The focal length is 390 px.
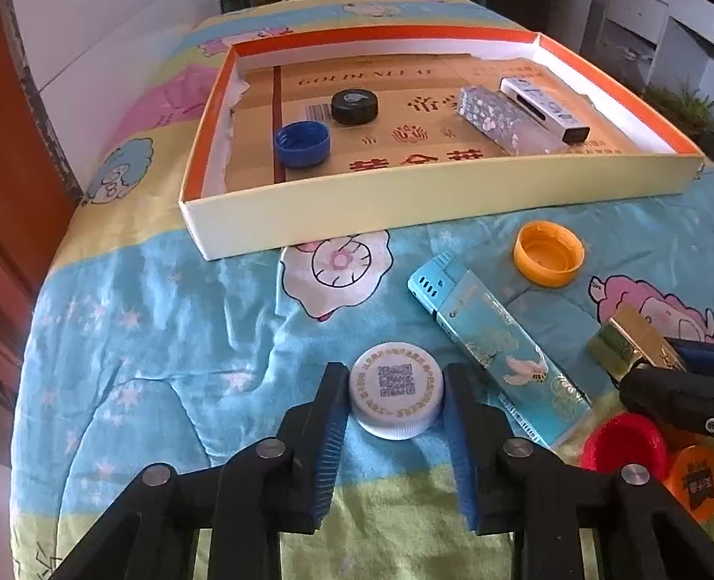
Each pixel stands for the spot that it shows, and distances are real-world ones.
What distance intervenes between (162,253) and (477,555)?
0.175 meters

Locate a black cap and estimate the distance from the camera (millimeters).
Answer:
[354, 105], 216 millimeters

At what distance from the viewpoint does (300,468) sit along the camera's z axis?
0.076 metres

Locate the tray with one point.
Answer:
[437, 202]

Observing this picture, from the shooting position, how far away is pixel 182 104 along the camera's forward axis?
0.891 ft

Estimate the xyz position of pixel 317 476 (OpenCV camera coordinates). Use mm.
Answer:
(-9, 40, 76)

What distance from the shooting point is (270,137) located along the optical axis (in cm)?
21.9

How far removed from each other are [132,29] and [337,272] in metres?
0.377

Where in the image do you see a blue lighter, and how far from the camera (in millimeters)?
(497, 343), 124 millimeters

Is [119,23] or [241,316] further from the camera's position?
[119,23]

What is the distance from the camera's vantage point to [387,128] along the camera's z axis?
0.724ft

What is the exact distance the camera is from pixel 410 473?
0.108m

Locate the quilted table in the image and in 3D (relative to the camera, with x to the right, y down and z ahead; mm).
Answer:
(167,321), at (-77, 13, 145)

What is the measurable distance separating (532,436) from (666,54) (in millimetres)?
1549

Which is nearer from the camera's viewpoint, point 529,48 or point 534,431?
point 534,431

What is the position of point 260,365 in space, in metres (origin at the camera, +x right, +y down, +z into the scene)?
(-0.034, 0.027, 0.133)

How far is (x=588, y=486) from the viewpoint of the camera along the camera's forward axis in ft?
0.208

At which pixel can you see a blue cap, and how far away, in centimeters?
(302, 144), 19.9 centimeters

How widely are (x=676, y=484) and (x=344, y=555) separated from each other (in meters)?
0.108

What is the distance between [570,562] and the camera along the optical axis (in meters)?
0.043

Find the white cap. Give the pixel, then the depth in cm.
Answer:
[396,398], 11.2 cm

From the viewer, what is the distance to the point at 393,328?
0.456ft

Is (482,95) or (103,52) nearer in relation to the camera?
(482,95)
